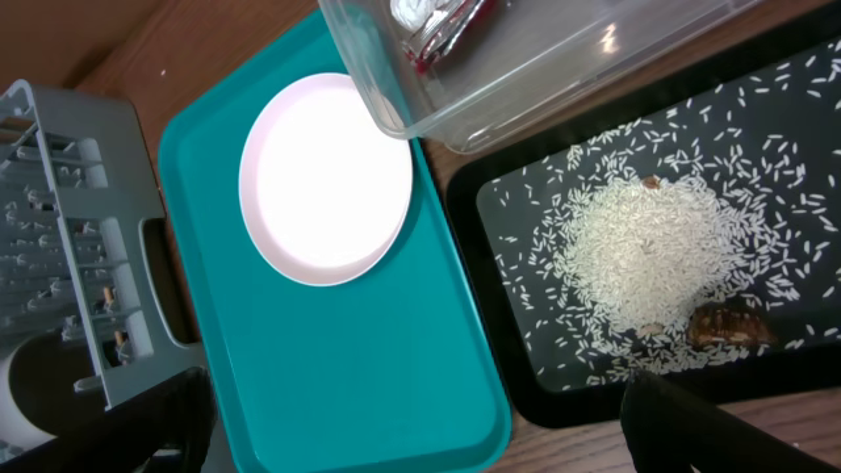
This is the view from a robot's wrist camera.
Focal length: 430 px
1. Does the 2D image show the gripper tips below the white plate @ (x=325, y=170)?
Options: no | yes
yes
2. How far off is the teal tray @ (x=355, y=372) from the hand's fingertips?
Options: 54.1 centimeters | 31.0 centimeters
31.0 centimeters
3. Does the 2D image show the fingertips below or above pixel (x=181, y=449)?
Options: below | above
above
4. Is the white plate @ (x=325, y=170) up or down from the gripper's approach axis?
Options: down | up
down
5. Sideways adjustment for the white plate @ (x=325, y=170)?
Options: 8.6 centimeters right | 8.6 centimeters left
8.6 centimeters left
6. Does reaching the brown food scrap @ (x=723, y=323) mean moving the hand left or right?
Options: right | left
right
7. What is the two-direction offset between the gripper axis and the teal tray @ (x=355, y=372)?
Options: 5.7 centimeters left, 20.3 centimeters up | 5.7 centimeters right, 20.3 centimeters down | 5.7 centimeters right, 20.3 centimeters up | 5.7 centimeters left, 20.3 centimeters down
5.7 centimeters left, 20.3 centimeters down
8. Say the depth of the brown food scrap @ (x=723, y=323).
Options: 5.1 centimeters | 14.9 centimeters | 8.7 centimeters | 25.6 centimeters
25.6 centimeters
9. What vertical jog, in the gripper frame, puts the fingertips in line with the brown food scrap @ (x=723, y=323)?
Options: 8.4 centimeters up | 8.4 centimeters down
8.4 centimeters down
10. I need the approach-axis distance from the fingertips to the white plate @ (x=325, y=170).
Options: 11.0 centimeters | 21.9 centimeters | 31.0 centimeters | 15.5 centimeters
31.0 centimeters
